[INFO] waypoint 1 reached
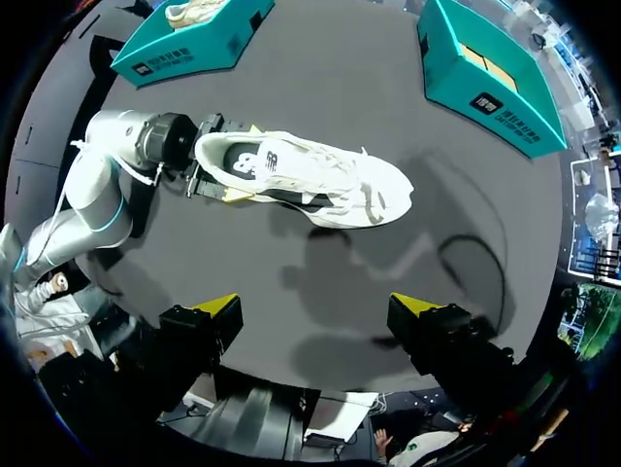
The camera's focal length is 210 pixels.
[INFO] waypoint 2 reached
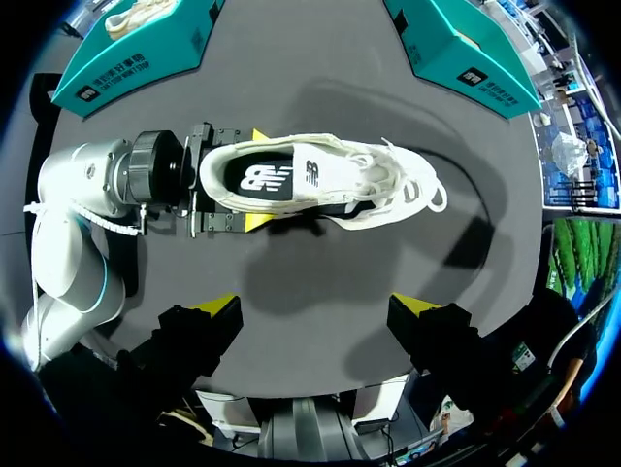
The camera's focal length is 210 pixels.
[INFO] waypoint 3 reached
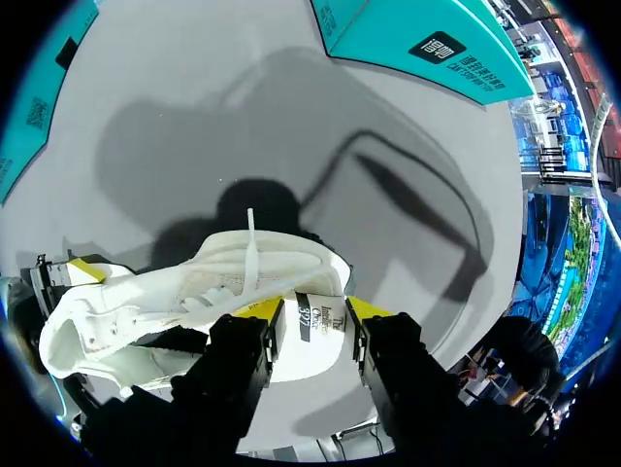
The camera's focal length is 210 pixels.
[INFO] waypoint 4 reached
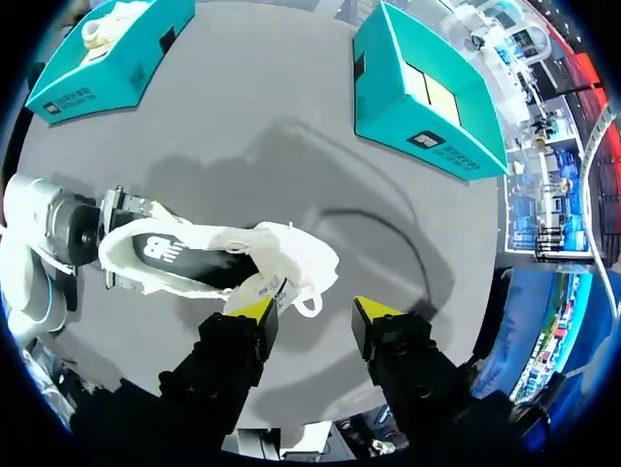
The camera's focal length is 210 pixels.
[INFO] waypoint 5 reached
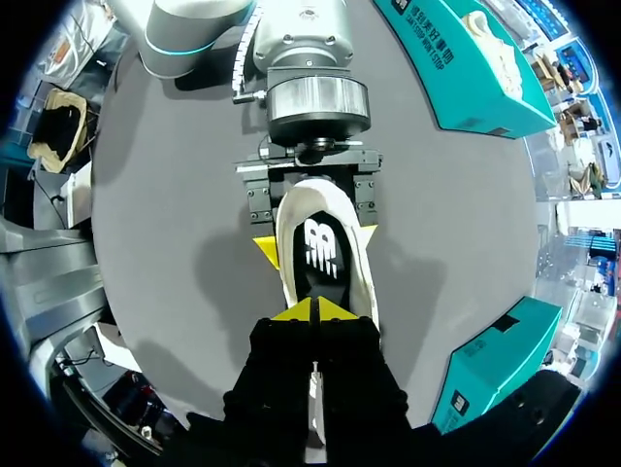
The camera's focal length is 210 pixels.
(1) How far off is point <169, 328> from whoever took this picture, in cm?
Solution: 22.5 cm
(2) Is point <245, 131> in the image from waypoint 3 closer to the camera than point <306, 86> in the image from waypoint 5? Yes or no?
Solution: no
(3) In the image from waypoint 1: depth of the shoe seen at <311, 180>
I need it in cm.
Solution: 21.8 cm
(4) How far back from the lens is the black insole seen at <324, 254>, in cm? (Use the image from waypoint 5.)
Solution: 20.0 cm
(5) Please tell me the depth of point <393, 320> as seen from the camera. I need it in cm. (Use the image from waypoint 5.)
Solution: 25.4 cm
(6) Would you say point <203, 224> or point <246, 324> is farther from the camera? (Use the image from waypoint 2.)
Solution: point <246, 324>
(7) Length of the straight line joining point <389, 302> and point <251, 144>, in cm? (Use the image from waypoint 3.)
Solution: 22.9 cm
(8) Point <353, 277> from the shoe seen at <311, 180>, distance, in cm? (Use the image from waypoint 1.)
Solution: 17.4 cm
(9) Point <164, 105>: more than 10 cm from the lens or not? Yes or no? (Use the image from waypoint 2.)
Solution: yes
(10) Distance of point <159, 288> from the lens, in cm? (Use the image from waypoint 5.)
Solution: 22.3 cm
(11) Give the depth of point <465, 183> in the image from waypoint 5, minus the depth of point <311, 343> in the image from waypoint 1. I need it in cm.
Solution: -5.6 cm
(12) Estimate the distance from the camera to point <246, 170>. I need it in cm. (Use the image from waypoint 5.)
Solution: 16.8 cm
